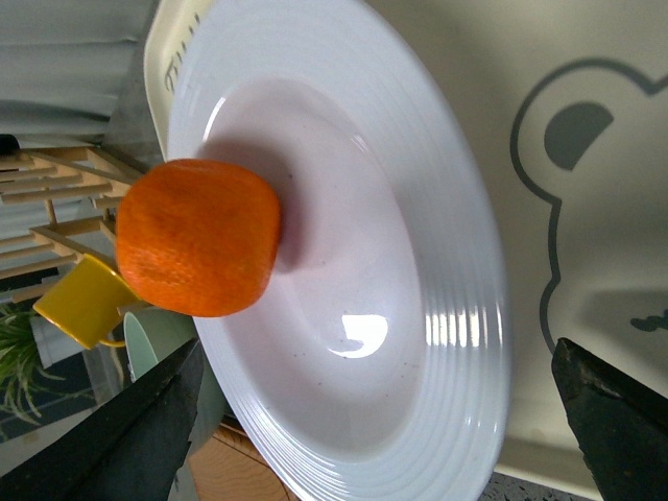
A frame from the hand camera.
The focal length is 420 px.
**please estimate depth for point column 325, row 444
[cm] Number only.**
18.9

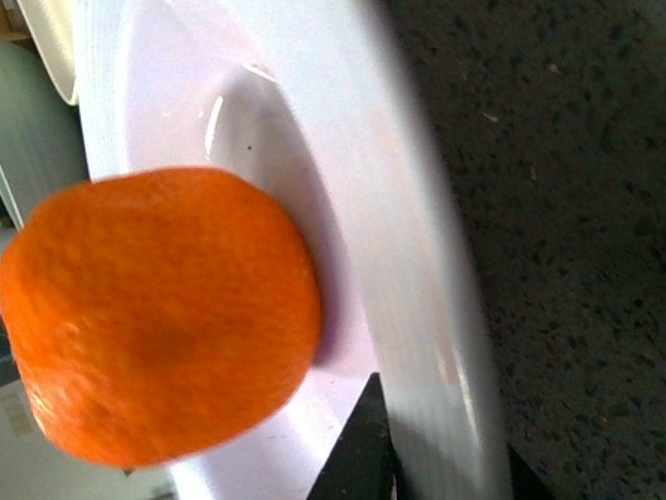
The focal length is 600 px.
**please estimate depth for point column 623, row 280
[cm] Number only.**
8.7

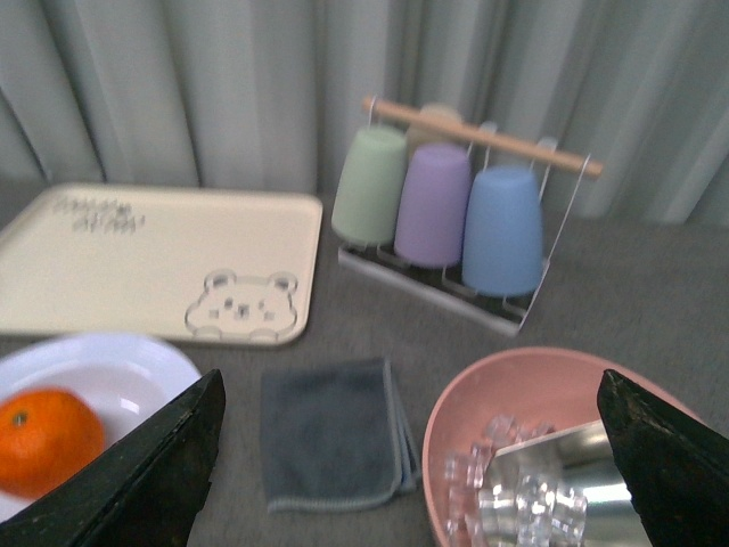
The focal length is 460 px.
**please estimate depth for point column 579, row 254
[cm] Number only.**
60.0

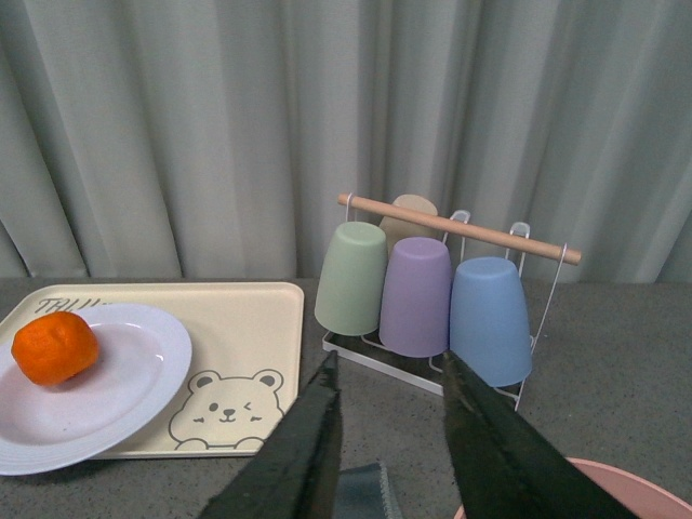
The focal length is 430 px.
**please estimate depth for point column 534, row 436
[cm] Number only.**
7.2

